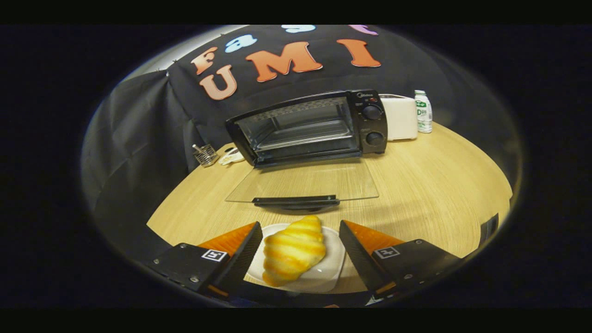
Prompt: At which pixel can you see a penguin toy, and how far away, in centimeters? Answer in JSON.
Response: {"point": null, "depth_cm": null}

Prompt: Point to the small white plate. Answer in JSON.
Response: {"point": [330, 263]}

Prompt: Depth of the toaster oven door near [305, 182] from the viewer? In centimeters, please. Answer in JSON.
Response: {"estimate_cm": 31.5}

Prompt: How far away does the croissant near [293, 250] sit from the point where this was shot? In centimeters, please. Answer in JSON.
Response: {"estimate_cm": 14.8}

